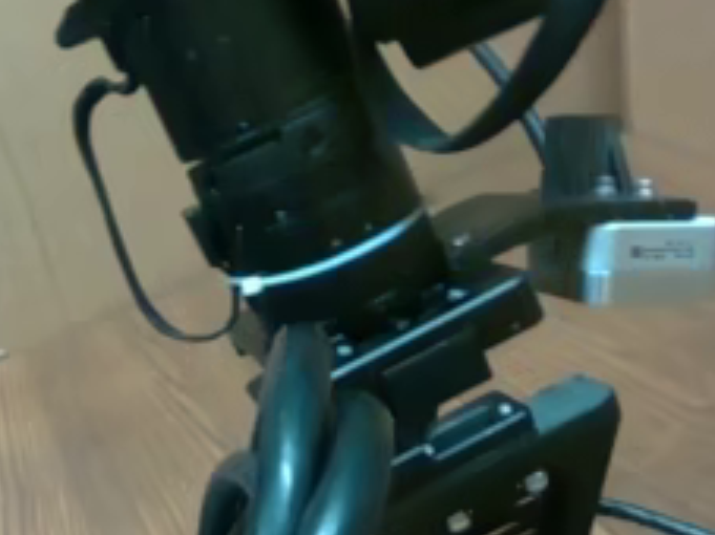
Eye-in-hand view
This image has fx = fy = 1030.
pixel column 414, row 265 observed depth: 27.1 centimeters.
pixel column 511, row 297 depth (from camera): 26.2 centimeters.
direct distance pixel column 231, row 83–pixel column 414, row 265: 6.6 centimeters.
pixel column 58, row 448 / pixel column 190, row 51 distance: 61.5 centimeters.
